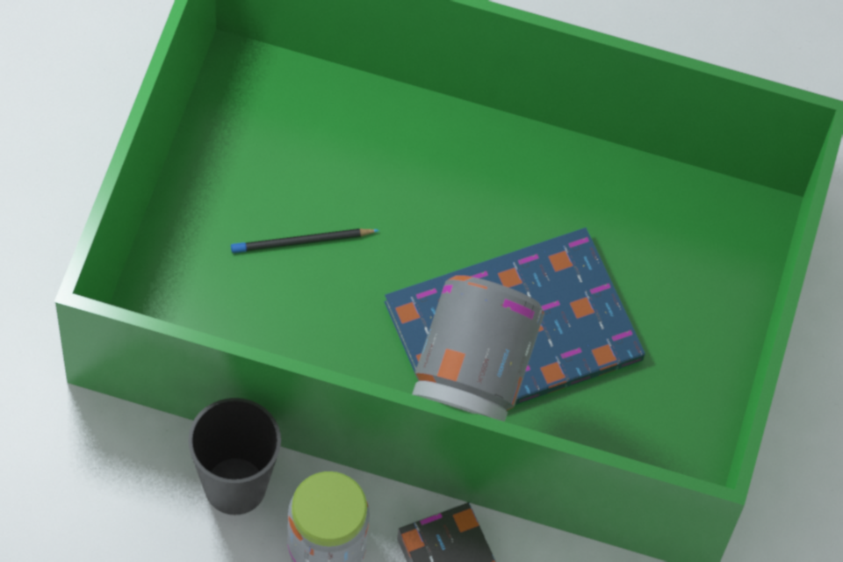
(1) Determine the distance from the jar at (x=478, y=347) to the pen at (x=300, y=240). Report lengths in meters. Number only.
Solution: 0.30
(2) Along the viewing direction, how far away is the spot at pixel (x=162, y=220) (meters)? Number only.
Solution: 2.60
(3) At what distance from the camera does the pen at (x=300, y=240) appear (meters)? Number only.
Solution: 2.59
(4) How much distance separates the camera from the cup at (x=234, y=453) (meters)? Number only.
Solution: 2.49
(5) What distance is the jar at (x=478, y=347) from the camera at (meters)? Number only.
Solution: 2.35
